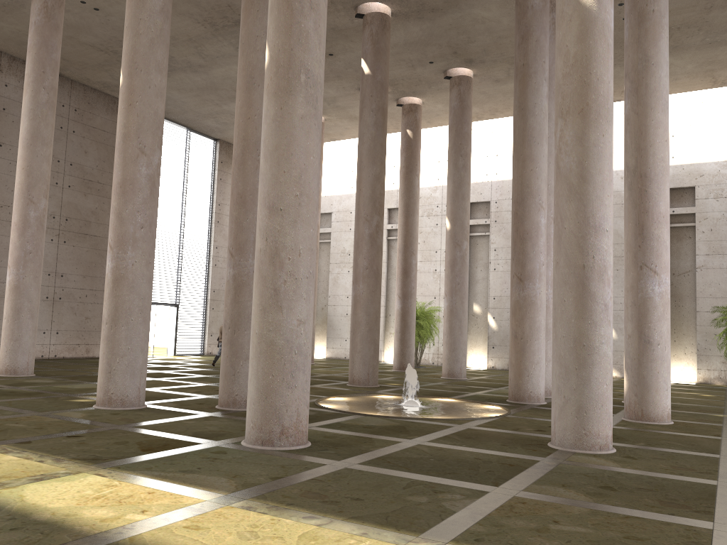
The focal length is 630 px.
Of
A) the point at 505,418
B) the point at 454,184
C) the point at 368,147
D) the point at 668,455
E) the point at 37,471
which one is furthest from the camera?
the point at 454,184

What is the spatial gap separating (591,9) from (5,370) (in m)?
15.2

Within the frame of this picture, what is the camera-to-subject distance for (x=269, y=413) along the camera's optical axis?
25.4ft

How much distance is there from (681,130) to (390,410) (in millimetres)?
18786

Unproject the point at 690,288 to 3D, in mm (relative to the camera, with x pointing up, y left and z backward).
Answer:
(-600, -12289, -23665)

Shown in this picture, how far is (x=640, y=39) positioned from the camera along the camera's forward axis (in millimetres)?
12153

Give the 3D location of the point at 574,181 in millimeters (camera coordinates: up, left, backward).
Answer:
(1256, -2899, -8669)

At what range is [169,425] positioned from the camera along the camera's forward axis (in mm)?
9184

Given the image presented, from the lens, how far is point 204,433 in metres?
8.59

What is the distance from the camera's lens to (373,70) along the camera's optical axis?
1732cm

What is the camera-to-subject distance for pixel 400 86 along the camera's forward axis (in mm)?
23246

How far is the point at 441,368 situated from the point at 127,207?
1781 cm

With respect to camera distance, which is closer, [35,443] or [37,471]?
[37,471]

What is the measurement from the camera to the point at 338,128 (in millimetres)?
28479

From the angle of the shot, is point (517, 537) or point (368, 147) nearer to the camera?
point (517, 537)

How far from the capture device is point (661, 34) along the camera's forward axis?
1208 centimetres

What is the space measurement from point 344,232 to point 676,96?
15.6m

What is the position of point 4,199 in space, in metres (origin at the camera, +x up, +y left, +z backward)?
(2.49, 12.29, -21.56)

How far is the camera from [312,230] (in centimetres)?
816

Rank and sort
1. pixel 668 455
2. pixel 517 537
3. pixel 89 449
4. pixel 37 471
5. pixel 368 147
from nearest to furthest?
pixel 517 537 < pixel 37 471 < pixel 89 449 < pixel 668 455 < pixel 368 147

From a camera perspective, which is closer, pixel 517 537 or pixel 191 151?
pixel 517 537

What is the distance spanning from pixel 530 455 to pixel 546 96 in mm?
9558

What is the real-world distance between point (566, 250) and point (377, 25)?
11215 millimetres
